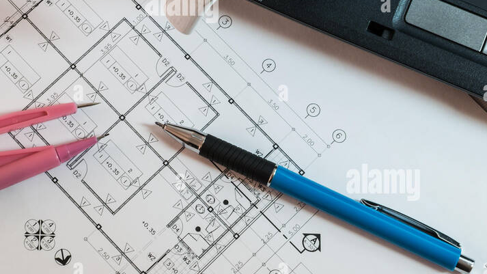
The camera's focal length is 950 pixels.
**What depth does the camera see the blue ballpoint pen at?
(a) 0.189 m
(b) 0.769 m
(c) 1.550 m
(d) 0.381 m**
d

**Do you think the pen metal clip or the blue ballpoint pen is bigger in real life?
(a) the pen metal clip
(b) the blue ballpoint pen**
b

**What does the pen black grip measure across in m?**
0.009 m.

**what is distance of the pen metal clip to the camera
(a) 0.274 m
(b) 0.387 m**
b

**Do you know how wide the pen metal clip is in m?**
0.004 m.

